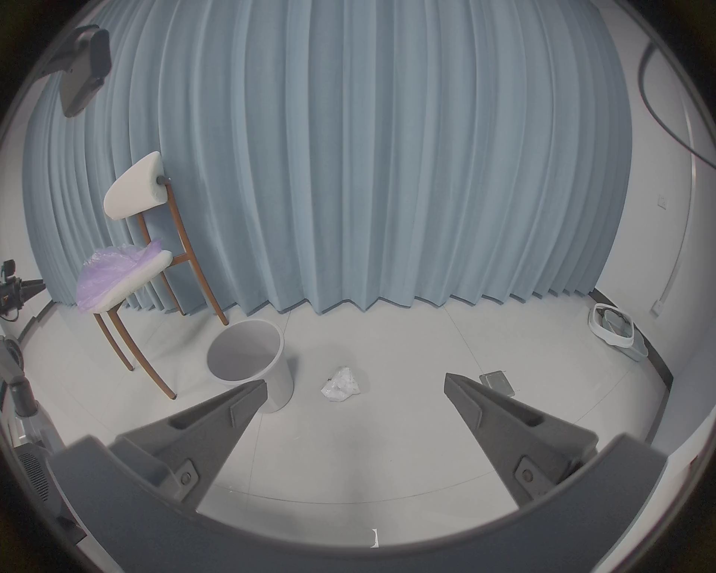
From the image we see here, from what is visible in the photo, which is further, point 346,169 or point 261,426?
point 346,169

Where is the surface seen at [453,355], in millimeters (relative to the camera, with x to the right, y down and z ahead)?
(352, 246, 637)

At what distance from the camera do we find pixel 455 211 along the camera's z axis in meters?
0.658

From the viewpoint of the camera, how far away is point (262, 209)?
0.622 meters

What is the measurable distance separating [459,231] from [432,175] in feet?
0.806

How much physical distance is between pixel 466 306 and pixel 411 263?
0.384 meters

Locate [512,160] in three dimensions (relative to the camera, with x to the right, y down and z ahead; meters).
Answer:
(0.589, -0.478, 0.521)

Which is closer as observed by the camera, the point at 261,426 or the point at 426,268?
the point at 261,426

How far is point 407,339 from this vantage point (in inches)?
28.37

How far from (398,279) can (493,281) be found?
489 millimetres

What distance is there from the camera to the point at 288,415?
0.476 m

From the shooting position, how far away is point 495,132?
472mm

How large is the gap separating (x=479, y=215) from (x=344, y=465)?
0.927m

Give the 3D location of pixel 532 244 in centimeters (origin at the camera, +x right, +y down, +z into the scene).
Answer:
(83.3, -20.3, 70.9)

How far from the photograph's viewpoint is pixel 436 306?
889 millimetres

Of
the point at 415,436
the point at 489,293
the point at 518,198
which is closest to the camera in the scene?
the point at 415,436

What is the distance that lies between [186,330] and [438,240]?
1250mm

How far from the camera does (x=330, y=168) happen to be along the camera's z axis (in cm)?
59.1

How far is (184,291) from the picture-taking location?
807mm

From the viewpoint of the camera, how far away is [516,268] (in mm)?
773

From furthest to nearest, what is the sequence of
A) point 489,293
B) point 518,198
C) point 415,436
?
point 489,293 → point 518,198 → point 415,436

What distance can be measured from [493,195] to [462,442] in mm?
838

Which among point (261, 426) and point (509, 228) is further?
point (509, 228)
